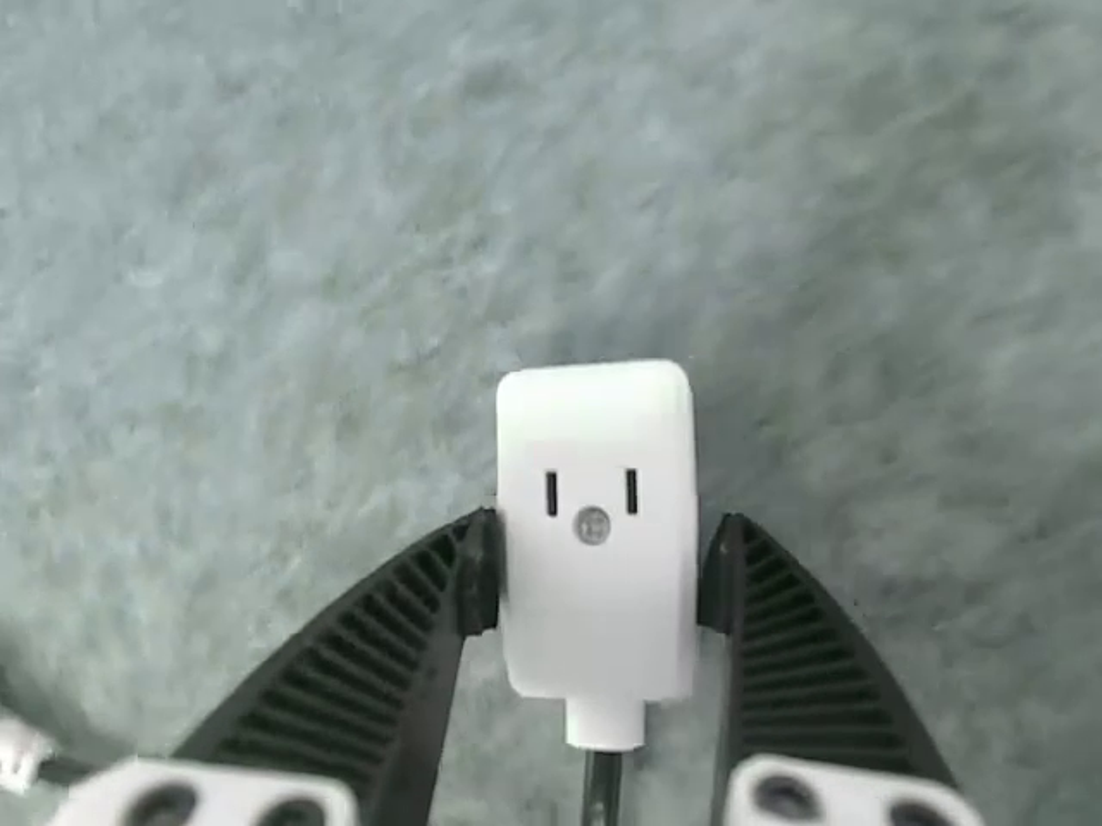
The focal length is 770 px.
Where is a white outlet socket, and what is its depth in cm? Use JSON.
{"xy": [594, 448], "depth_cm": 11.6}
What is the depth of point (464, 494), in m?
0.14
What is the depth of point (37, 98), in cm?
18.1
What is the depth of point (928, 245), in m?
0.13
